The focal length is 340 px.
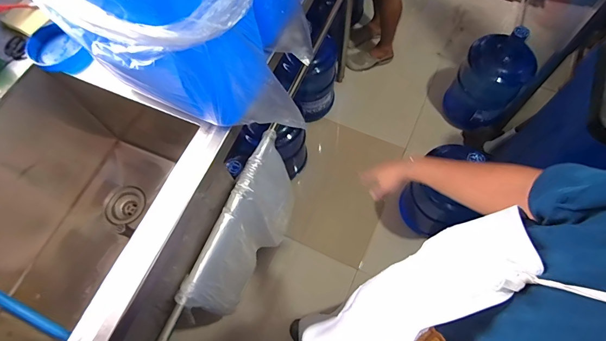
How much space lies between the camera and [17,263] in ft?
3.139

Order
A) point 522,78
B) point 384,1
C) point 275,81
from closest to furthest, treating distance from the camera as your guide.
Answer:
1. point 275,81
2. point 522,78
3. point 384,1

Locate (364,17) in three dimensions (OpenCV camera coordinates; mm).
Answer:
(337, -846, 1886)

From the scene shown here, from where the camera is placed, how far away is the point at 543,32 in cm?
174.9

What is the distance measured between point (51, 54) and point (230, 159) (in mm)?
506

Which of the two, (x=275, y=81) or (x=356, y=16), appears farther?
(x=356, y=16)

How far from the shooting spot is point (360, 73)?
170.9 cm

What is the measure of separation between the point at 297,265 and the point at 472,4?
1.723 meters

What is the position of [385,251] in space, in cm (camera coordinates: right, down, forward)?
(34.0, 33.5, 141.3)

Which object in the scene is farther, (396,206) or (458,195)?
(396,206)

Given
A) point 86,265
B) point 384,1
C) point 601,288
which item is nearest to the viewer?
point 601,288

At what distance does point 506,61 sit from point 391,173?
94.5 cm

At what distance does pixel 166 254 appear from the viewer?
0.756 meters

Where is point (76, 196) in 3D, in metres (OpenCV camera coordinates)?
(-0.653, 0.074, 0.987)

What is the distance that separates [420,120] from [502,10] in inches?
36.55

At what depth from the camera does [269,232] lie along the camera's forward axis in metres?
1.111

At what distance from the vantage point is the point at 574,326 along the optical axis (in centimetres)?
19.0

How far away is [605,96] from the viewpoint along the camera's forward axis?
2.363 feet

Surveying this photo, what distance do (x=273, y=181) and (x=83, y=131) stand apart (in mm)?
573

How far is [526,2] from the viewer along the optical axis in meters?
1.815

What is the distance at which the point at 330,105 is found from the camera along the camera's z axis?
5.188 feet

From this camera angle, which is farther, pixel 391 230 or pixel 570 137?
pixel 391 230

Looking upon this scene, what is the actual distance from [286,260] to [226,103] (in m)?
0.918
